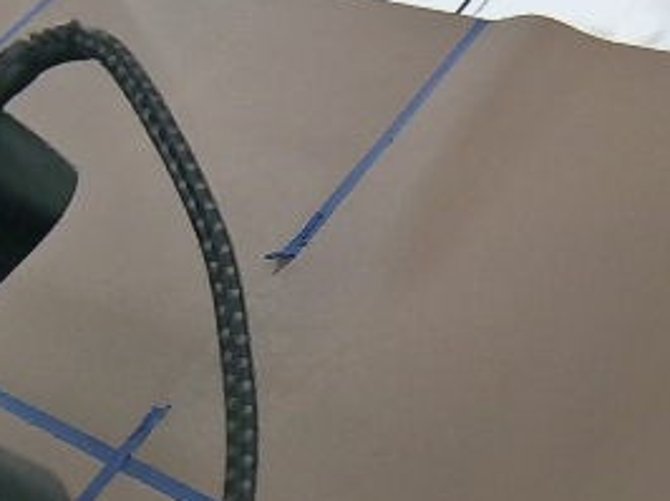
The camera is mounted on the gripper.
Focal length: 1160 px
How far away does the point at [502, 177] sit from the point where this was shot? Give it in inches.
28.1
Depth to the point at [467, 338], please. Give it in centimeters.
63.4
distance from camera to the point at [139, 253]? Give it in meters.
0.766
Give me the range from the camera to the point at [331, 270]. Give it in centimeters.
70.3
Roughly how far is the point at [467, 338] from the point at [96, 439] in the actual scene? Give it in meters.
0.218
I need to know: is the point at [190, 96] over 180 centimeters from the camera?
No.
